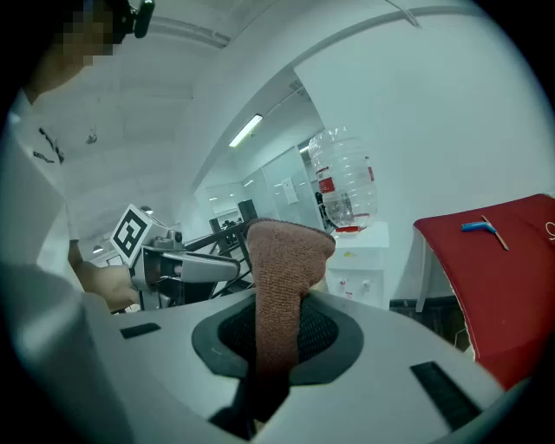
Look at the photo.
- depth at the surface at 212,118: 1.20 meters.
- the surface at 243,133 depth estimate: 2.50 meters.
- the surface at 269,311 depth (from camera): 0.08 meters.
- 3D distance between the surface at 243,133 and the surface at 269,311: 3.28 meters.
